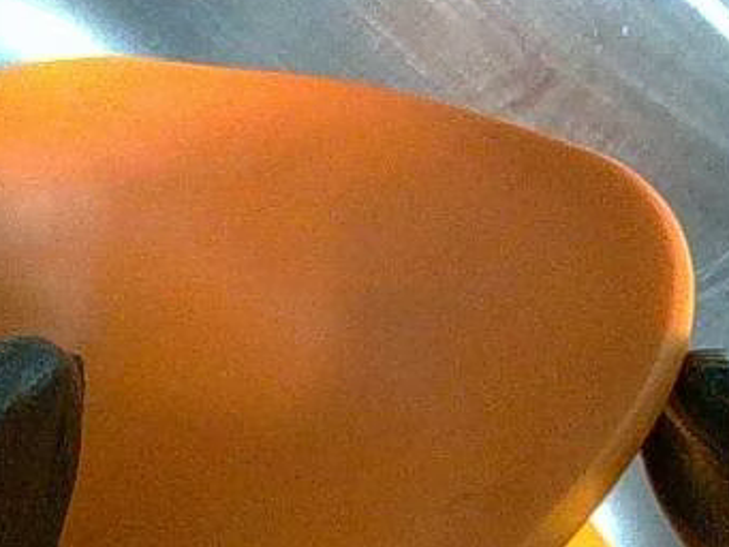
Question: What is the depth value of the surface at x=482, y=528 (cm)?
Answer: 8.5 centimeters

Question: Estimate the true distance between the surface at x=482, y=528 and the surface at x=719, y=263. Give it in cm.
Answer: 27.6 centimeters

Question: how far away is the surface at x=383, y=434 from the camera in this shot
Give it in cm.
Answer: 10.0 centimeters

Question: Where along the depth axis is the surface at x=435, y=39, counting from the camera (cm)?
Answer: 30.0 centimeters

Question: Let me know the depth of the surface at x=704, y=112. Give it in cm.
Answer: 30.3 centimeters

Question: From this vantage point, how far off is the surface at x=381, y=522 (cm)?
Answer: 8.9 centimeters

